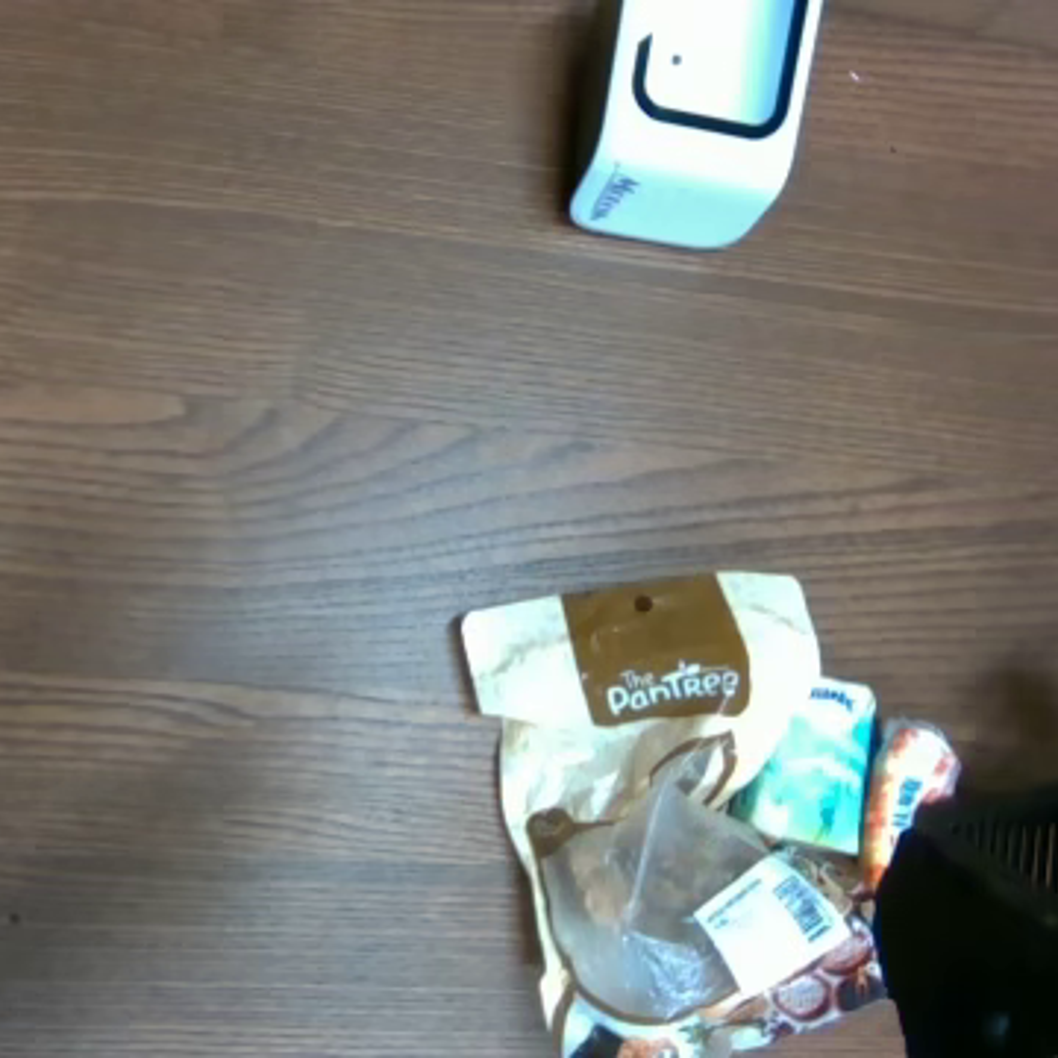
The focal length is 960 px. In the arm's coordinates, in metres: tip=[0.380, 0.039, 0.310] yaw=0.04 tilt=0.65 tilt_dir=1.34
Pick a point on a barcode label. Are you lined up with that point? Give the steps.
Barcode label: pixel (774, 924)
Where the gripper would land, going straight down: (263, 734)
Error right in the picture ≈ 0.195 m
Error up in the picture ≈ -0.071 m
Picture right, in the arm's axes = (cos(yaw), sin(yaw)) = (cos(0.04), sin(0.04)) = (0.999, 0.040)
Picture up, in the arm's axes = (-sin(yaw), cos(yaw)) = (-0.040, 0.999)
Move = error right * picture right + error up * picture up = 0.195 * (0.999, 0.040) + (-0.071) * (-0.040, 0.999) = (0.198, -0.063) m
Target = tip + move = (0.380, 0.039) + (0.198, -0.063) = (0.578, -0.024) m
Distance to move = sqrt(0.198^2 + (-0.063)^2) = 0.208 m
Lined up (within 0.02 m)? 0.208 >= 0.02, so no
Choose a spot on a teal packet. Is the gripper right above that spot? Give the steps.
Teal packet: pixel (800, 803)
Where the gripper would land, going straight down: (263, 734)
Error right in the picture ≈ 0.231 m
Error up in the picture ≈ -0.029 m
Picture right, in the arm's axes = (cos(yaw), sin(yaw)) = (cos(0.04), sin(0.04)) = (0.999, 0.040)
Picture up, in the arm's axes = (-sin(yaw), cos(yaw)) = (-0.040, 0.999)
Move = error right * picture right + error up * picture up = 0.231 * (0.999, 0.040) + (-0.029) * (-0.040, 0.999) = (0.232, -0.020) m
Target = tip + move = (0.380, 0.039) + (0.232, -0.020) = (0.612, 0.019) m
Distance to move = sqrt(0.232^2 + (-0.020)^2) = 0.233 m
Lined up (within 0.02 m)? 0.233 >= 0.02, so no
